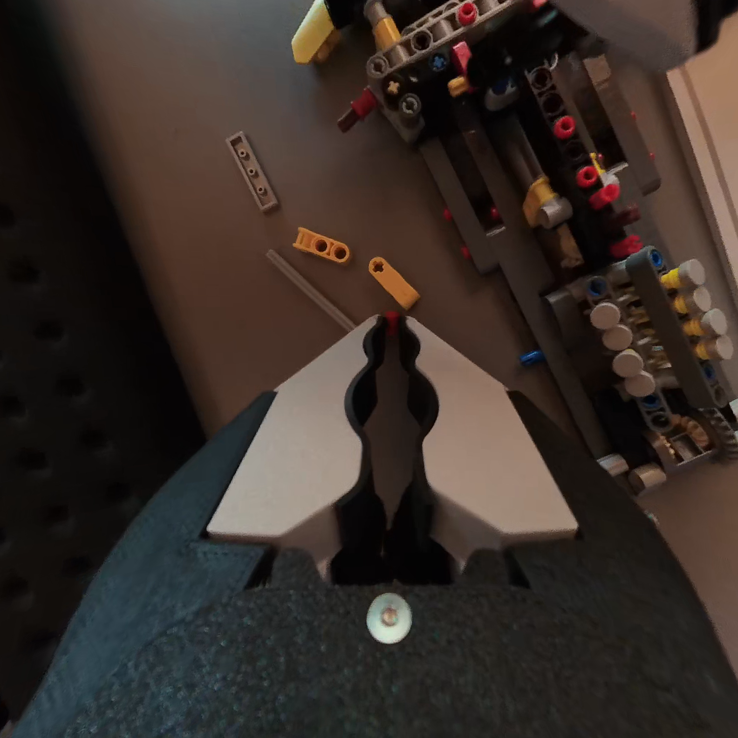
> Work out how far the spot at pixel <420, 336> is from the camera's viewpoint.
11.7 centimetres
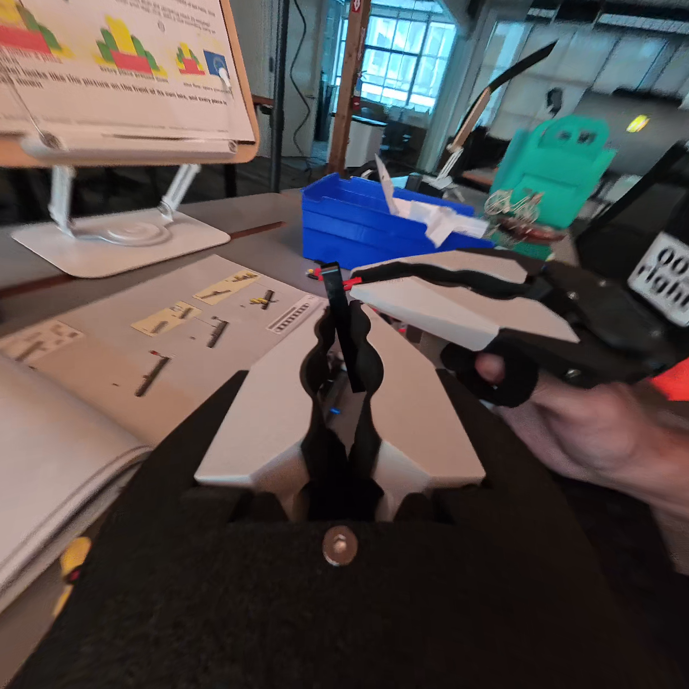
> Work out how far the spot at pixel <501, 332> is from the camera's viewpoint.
12.0 centimetres
